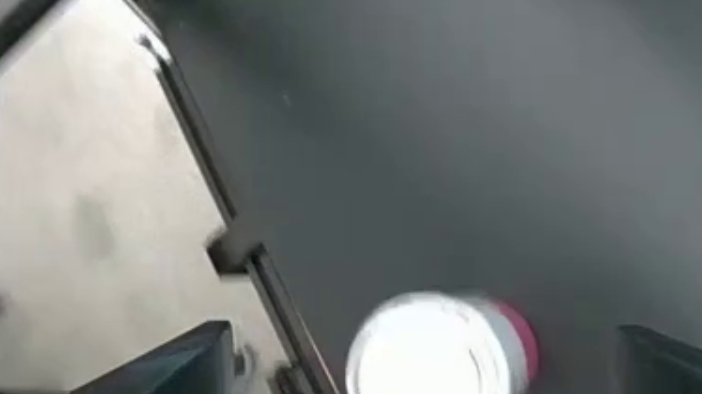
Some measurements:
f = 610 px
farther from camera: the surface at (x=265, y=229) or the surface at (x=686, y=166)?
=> surface at (x=265, y=229)
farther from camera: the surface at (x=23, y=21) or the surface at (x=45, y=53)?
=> surface at (x=45, y=53)
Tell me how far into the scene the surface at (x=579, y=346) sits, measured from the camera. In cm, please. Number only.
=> 32
